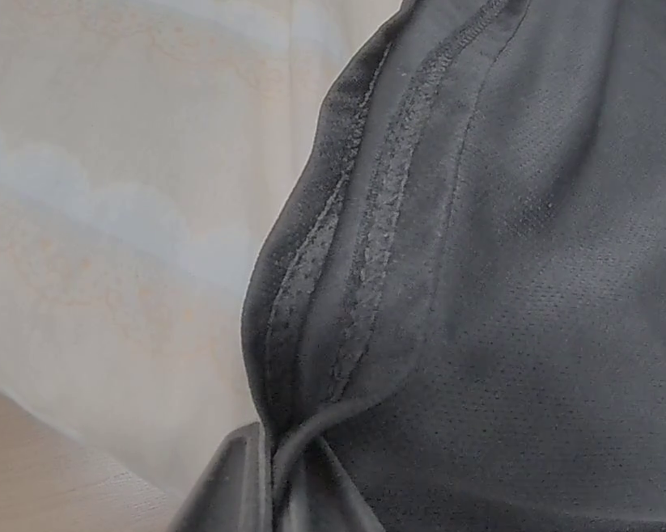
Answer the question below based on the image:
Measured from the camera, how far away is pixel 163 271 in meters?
0.095

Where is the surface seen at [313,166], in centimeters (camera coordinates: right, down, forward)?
(-0.5, -2.5, 10.3)

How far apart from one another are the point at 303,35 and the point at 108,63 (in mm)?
60

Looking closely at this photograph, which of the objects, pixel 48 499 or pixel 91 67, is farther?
pixel 48 499

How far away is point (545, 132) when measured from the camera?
0.128m

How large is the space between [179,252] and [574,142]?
130mm

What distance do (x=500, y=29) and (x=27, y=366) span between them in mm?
189

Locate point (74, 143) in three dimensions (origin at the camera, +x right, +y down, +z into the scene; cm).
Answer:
(-6.8, -3.2, 9.5)

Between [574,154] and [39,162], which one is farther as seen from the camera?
[574,154]

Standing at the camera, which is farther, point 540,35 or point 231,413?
point 540,35

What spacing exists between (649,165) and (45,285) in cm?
20.4

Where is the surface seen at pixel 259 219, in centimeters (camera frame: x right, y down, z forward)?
(-1.8, -1.1, 10.2)

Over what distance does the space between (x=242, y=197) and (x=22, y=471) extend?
0.496 metres

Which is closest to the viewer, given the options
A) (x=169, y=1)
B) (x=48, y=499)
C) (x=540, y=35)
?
(x=169, y=1)

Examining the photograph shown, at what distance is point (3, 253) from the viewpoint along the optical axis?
0.087m

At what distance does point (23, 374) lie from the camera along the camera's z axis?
0.300 feet

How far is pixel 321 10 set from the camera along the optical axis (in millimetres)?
123

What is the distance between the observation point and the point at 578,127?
133 mm

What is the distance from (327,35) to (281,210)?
62 millimetres

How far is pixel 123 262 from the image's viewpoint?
0.306 feet

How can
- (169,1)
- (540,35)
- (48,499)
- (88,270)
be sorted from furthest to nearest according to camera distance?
(48,499) → (540,35) → (169,1) → (88,270)

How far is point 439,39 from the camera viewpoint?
0.128 m

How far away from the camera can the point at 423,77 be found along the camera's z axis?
121 mm
